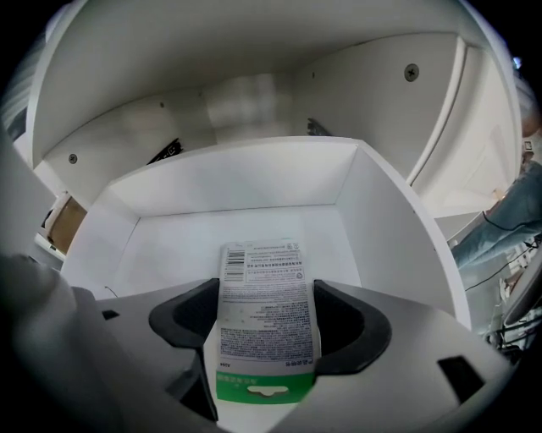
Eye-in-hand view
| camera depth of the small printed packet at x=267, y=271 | 86 mm |
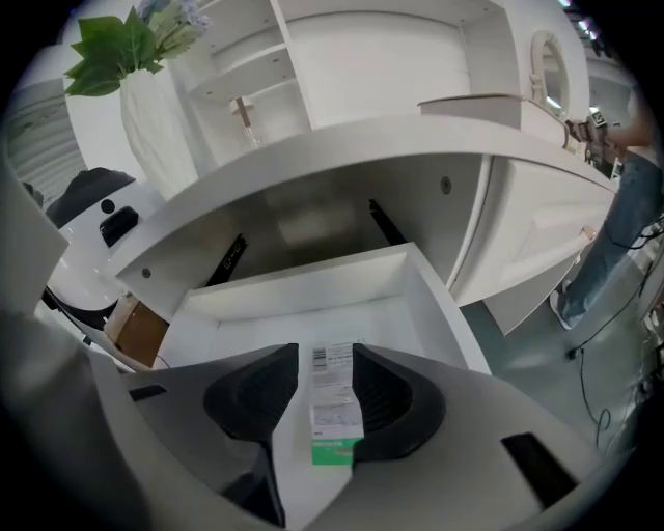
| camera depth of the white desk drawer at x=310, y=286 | 182 mm |
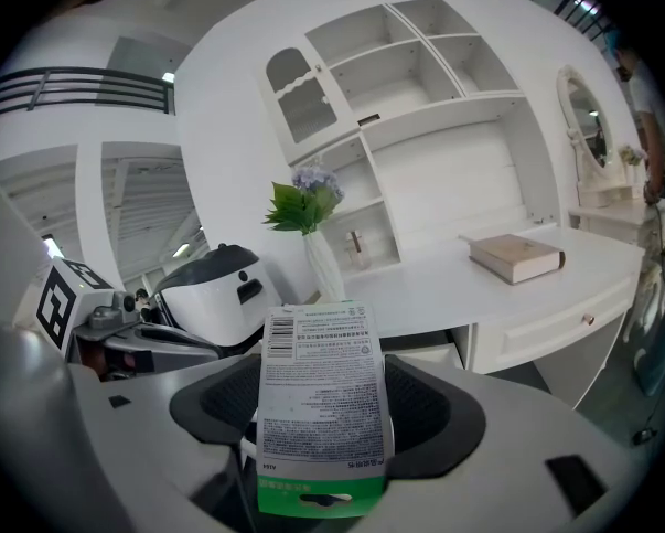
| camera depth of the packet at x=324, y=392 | 72 mm |
